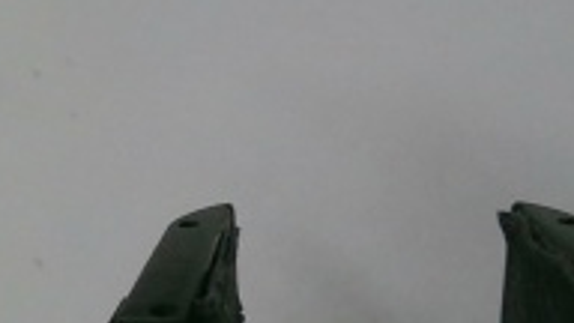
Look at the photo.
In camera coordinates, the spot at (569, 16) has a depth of 18 centimetres.
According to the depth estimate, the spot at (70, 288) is 16 centimetres from the camera.
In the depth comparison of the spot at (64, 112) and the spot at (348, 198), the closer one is the spot at (348, 198).
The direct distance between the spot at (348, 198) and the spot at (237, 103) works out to 4 centimetres.
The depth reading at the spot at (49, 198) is 18 centimetres.
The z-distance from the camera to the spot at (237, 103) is 19 centimetres.
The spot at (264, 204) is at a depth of 17 centimetres.
